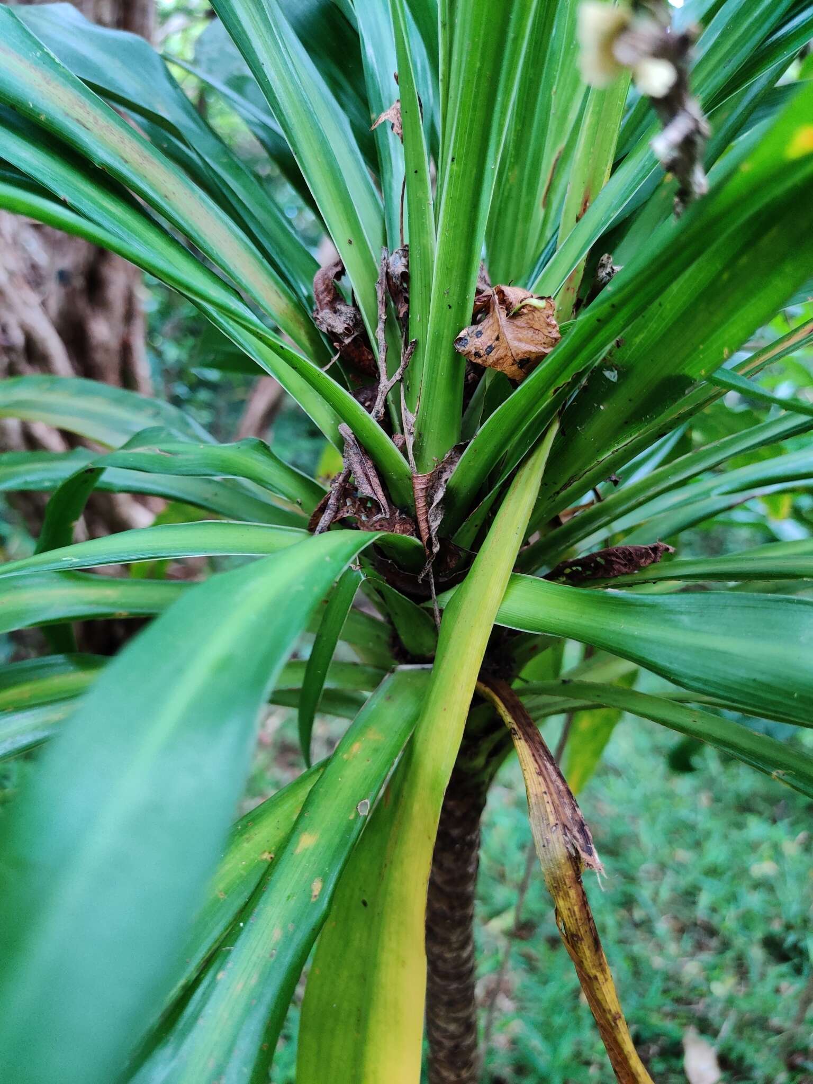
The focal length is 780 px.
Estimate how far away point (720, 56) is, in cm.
43.9
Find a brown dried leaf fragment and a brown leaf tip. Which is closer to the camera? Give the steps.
Brown dried leaf fragment: pixel (608, 562), depth ≈ 47.0 cm
Brown leaf tip: pixel (509, 331), depth ≈ 40.9 cm
Comparison: 40.9 < 47.0
Closer to the camera: brown leaf tip
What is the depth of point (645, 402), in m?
0.41
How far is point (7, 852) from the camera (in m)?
0.21
